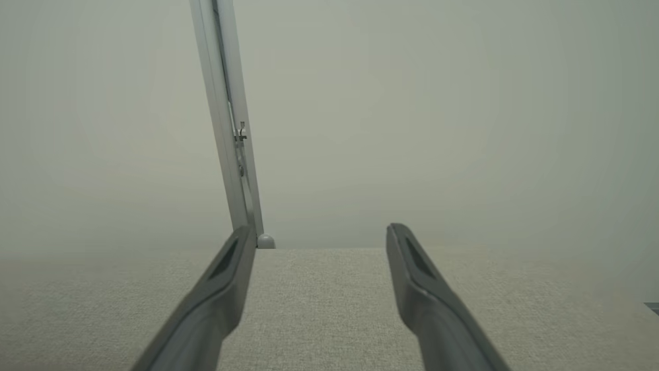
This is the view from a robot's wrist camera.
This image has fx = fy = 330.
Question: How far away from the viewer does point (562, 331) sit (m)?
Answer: 0.289 metres.

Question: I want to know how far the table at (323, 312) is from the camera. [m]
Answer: 0.311 metres.

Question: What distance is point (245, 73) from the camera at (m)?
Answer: 0.634 metres.

